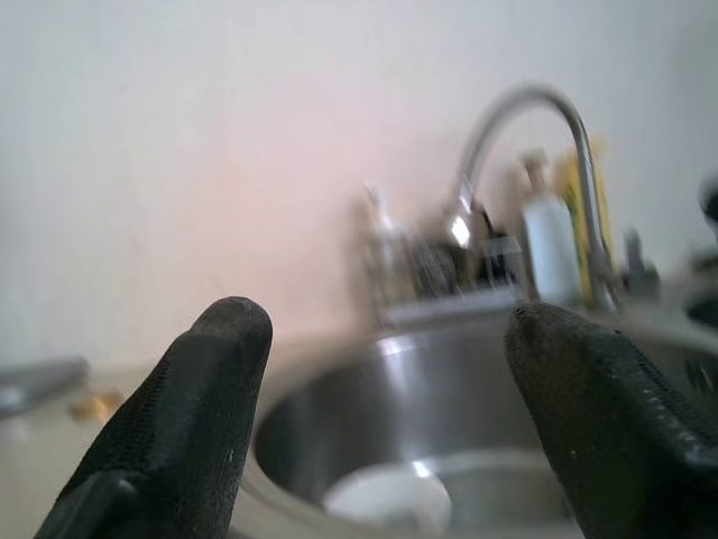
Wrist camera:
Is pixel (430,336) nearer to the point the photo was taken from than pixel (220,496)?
no
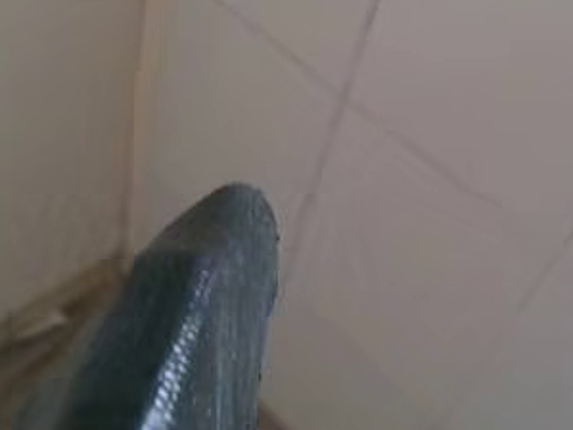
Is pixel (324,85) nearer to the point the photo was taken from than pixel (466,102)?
no
